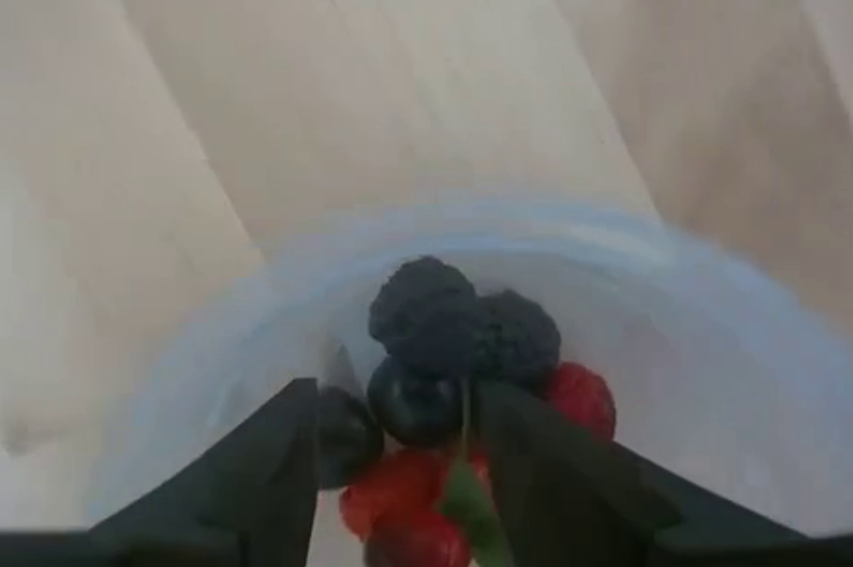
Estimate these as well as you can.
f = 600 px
Which way would a fan aimed from the small red fruit near (x=596, y=410) at the dark berry near (x=414, y=399) push the air, right or left as seen by the camera?
a: left
b: right
Answer: a
Suppose a camera move to centre the small red fruit near (x=596, y=410) is too small. Which side of centre will the small red fruit near (x=596, y=410) still be on, left or right?
a: right
b: left
Answer: a
